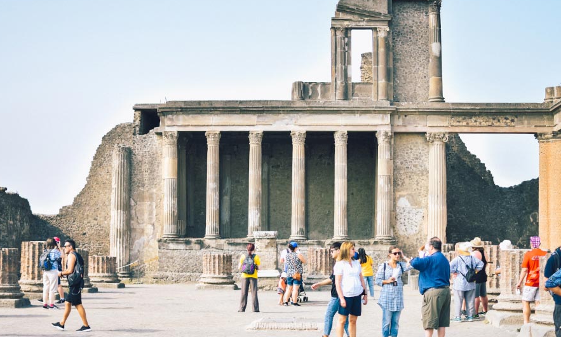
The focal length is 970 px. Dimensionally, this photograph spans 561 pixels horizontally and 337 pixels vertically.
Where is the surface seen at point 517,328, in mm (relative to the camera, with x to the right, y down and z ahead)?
(4014, 2707, 16501)

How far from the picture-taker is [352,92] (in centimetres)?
3683

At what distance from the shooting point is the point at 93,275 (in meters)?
30.9

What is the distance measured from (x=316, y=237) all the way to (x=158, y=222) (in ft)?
20.8

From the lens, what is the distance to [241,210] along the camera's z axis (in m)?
39.2

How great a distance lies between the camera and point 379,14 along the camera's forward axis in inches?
1445

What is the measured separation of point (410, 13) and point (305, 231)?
933 cm

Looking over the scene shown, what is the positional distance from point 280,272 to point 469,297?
1367cm

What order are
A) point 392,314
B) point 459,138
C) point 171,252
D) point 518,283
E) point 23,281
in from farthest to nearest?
point 459,138, point 171,252, point 23,281, point 518,283, point 392,314

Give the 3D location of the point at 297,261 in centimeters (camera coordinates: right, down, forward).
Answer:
(40, 215, 2251)

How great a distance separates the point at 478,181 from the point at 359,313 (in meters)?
30.6

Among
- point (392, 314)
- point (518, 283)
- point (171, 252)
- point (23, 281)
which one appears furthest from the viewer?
point (171, 252)

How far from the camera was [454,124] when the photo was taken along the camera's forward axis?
35.8m

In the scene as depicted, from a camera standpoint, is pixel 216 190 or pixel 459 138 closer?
pixel 216 190

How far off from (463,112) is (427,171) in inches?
101

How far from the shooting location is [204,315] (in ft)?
65.5

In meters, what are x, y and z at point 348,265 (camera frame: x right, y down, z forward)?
(0.95, 1.36, 13.69)

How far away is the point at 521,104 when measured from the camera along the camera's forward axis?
35.5 metres

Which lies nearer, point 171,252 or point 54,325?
point 54,325

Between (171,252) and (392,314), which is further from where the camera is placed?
(171,252)

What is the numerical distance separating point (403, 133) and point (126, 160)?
1060 cm

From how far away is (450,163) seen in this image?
4284 cm

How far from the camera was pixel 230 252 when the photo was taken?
3520 cm
